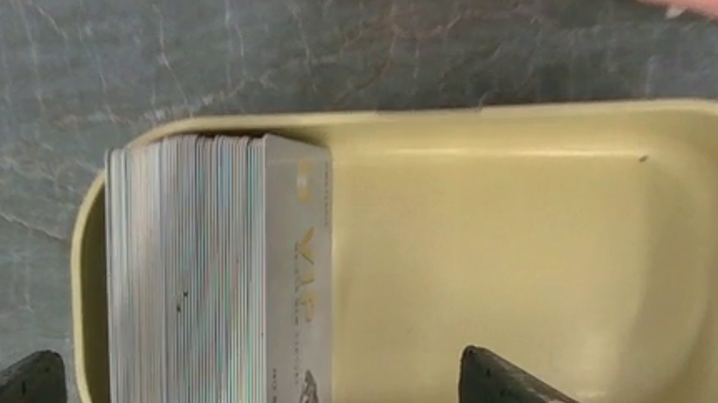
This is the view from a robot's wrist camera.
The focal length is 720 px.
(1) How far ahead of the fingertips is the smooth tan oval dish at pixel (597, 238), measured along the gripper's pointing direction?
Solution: 6.0 centimeters.
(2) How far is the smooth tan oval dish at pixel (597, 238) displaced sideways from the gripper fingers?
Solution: 9.9 centimeters to the right.
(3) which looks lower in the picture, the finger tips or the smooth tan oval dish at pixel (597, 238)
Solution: The finger tips.
